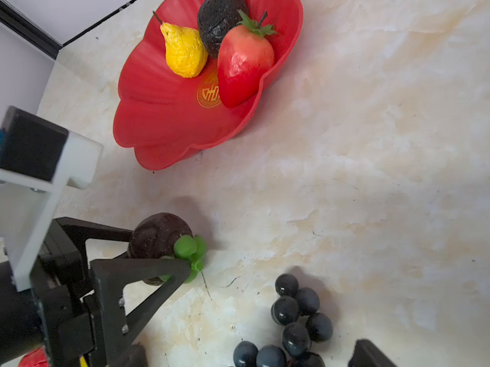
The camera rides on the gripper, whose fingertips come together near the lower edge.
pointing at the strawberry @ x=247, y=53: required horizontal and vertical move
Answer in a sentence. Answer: To aim the arm at the strawberry @ x=247, y=53, jog it 0.4 centimetres left and 10.1 centimetres up.
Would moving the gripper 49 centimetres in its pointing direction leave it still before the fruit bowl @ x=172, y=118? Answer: No.
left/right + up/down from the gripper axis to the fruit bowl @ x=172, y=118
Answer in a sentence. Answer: To line the gripper up with the fruit bowl @ x=172, y=118 in its own frame, it should move 10.5 centimetres left and 3.5 centimetres up.
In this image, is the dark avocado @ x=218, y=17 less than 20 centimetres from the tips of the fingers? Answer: No.
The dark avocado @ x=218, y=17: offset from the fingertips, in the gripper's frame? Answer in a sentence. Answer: In the end effector's own frame, reaching the dark avocado @ x=218, y=17 takes a move of 3.5 centimetres left, 13.5 centimetres up and 26.8 centimetres forward.
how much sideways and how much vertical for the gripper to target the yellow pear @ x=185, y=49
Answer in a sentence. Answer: The sideways and vertical offset from the gripper's axis to the yellow pear @ x=185, y=49 is 7.9 centimetres left and 10.9 centimetres up.
